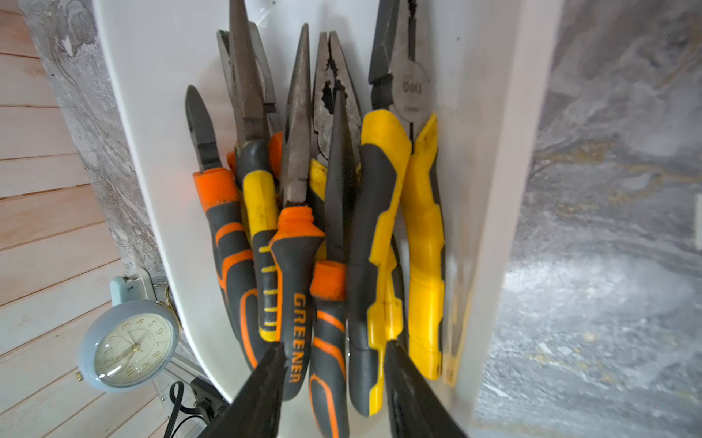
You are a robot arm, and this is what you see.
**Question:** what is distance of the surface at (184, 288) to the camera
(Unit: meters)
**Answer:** It's about 0.154 meters away.

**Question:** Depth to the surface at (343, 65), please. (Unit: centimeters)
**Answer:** The surface at (343, 65) sits about 10.9 centimeters away.

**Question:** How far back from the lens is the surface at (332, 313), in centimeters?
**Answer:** Around 10.4 centimeters.

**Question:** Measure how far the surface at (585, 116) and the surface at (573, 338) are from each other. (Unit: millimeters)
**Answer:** I'd say 90 millimeters.

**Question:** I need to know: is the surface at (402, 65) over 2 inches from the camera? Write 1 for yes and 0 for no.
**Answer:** 1

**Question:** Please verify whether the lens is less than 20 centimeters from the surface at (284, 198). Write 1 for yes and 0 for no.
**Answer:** 1

